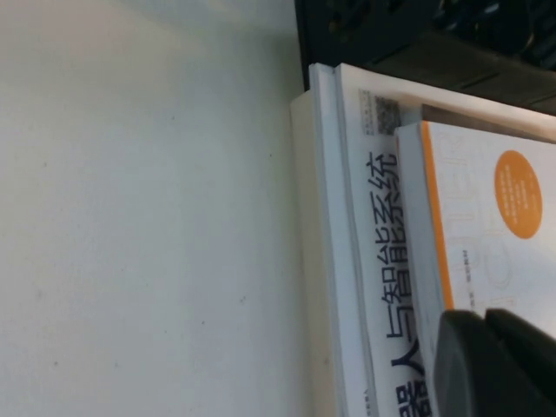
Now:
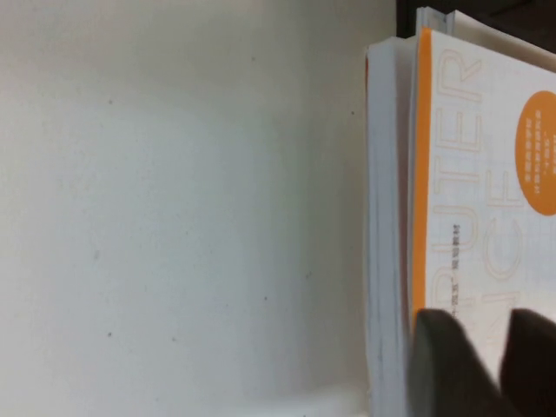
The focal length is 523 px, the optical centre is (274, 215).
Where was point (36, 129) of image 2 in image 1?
out of view
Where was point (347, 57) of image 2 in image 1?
[262, 109]
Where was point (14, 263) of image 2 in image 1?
out of view
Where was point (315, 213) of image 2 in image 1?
[244, 245]
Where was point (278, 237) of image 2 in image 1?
[210, 269]
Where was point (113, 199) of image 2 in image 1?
[52, 247]
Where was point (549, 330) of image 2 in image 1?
on the gripper
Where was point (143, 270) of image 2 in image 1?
[84, 307]
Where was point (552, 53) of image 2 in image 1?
[441, 88]
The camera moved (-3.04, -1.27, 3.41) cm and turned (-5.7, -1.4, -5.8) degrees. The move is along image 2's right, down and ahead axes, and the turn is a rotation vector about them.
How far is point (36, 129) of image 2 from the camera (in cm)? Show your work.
In image 1: out of view, so can't triangulate
Depth ≈ 18.6 cm
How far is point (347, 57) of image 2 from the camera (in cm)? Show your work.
In image 1: (262, 109)
Lens distortion: small
Without the rotation = (262, 109) rotated by (5.7, 1.4, 5.8) degrees = (288, 54)
Disparity in x = 288 - 347 = -59 px
Pixels from centre = 288 - 274 = 14 px
Depth = (focal length × move right - pixels from centre × move ahead) / disparity = (523 × (-3.04) - 14 × 3.41) / (-59) = (-1589.92 - 47.74) / (-59) = -1637.66 / (-59) = 27.8 cm
